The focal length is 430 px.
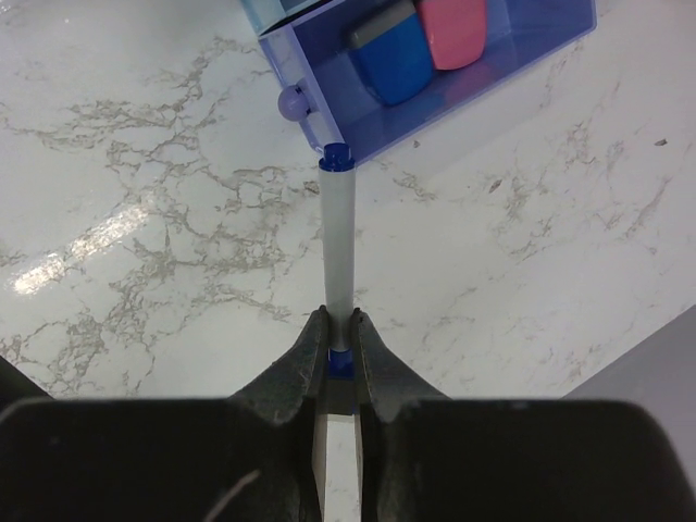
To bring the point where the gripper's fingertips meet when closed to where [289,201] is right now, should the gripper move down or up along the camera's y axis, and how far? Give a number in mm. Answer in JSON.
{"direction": "up", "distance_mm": 62}

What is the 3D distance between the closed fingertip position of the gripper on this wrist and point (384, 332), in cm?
21.7

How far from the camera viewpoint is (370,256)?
32.8 centimetres

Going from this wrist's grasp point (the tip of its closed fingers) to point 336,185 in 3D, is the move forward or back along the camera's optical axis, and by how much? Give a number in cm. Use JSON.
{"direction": "back", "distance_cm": 3.4}

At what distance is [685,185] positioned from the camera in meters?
0.411

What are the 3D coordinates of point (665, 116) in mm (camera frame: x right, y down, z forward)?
(281, -128, 371)

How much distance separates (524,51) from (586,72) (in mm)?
114

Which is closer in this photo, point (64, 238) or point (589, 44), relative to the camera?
point (64, 238)

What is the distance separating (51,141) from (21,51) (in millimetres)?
45

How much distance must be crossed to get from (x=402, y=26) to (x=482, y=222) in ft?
0.546

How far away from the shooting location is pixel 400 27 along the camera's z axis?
24.8 centimetres

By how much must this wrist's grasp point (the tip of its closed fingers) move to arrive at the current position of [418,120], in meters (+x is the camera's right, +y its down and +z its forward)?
(0.042, -0.099, 0.085)

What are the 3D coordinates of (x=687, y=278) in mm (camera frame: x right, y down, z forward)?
(378, 19, 465)

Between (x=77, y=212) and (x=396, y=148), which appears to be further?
(x=396, y=148)

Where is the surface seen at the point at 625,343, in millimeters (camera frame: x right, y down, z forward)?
(313, 91, 472)

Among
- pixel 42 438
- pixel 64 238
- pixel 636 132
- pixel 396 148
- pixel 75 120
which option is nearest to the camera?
pixel 42 438

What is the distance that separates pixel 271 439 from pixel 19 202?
0.897ft

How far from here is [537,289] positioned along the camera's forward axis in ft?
1.306

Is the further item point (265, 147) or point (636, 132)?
point (636, 132)

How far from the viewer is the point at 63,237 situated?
257mm

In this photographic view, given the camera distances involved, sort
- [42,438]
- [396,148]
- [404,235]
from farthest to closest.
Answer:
1. [404,235]
2. [396,148]
3. [42,438]

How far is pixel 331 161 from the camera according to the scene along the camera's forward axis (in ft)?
0.359

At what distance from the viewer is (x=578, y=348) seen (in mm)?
449

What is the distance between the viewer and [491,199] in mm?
345

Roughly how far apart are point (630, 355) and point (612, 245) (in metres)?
0.200

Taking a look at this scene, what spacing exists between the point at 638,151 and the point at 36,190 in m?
0.464

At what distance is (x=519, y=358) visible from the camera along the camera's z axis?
0.424 metres
